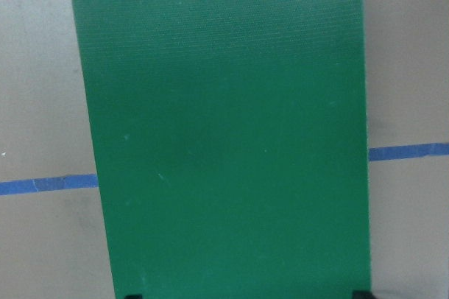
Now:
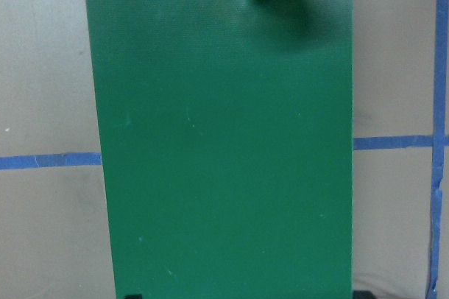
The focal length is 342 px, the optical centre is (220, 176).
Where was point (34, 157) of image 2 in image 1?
[32, 181]
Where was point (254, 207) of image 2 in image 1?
[264, 233]
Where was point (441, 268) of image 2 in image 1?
out of view
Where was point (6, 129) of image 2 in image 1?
[3, 154]
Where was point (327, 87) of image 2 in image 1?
[339, 102]
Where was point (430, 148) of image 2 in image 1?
[448, 156]
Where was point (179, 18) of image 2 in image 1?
[176, 36]
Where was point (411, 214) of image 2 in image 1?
[431, 227]
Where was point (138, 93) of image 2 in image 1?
[136, 117]
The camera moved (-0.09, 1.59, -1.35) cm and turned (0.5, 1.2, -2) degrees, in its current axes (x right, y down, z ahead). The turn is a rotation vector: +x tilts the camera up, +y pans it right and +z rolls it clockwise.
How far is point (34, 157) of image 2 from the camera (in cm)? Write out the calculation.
Match in image 1: (32, 181)
Lens distortion: small
Without the rotation = (32, 181) rotated by (-0.5, -1.2, 2) degrees = (22, 177)
Shift in y = 177 - 157 = 20 px
Pixels from centre = 177 - 176 = 1 px
Depth = (focal length · move down - pixels from centre · move ahead) / shift = (342 · 1.59 - 1 · (-1.35)) / 20 = (543.78 - (-1.35)) / 20 = 545.13 / 20 = 27.3 cm
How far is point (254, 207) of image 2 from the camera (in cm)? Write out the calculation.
Match in image 1: (264, 233)
Lens distortion: small
Without the rotation = (264, 233) rotated by (-0.5, -1.2, 2) degrees = (255, 237)
Shift in y = 237 - 207 = 30 px
Pixels from centre = 237 - 176 = 61 px
Depth = (focal length · move down - pixels from centre · move ahead) / shift = (342 · 1.59 - 61 · (-1.35)) / 30 = (543.78 - (-82.35)) / 30 = 626.13 / 30 = 20.9 cm
